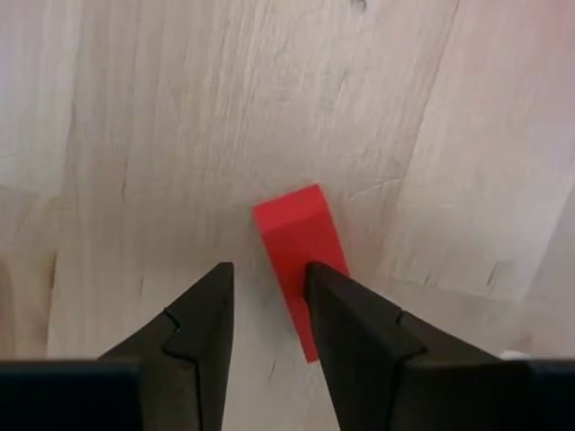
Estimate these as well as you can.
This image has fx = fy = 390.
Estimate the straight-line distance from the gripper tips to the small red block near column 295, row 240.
Distance is 0.5 inches.

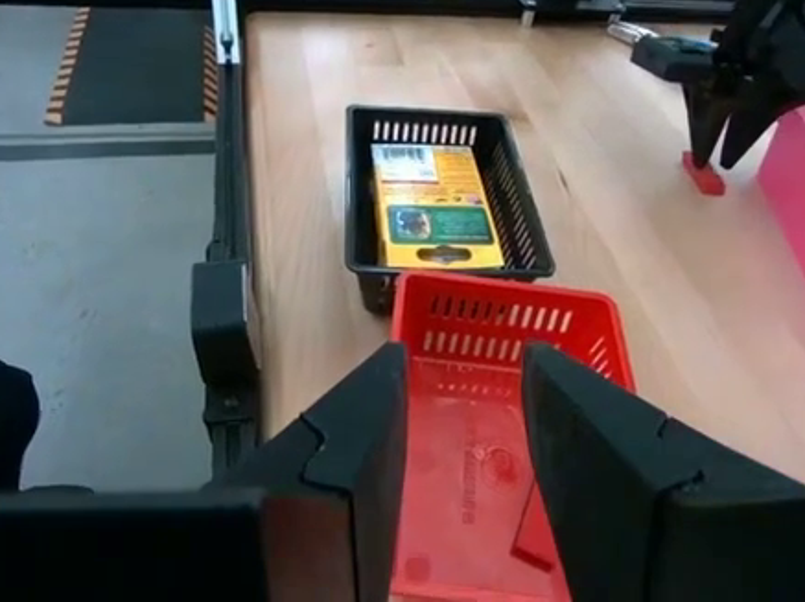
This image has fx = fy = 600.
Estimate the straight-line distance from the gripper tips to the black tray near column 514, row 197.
Distance is 11.1 inches.

